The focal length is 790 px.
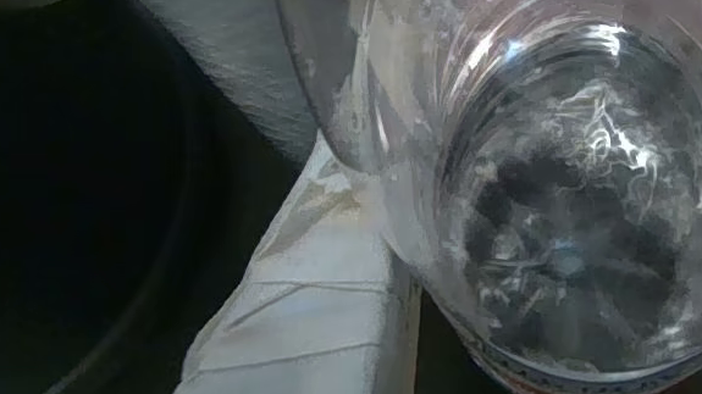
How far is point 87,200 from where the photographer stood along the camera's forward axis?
7.44 inches

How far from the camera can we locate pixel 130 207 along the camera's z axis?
0.195 metres

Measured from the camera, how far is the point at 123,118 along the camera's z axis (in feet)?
0.644

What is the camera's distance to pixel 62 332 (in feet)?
0.615

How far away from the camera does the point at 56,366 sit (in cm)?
18.7

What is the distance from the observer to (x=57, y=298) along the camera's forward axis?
18.8cm

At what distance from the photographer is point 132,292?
192 mm

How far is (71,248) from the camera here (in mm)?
188
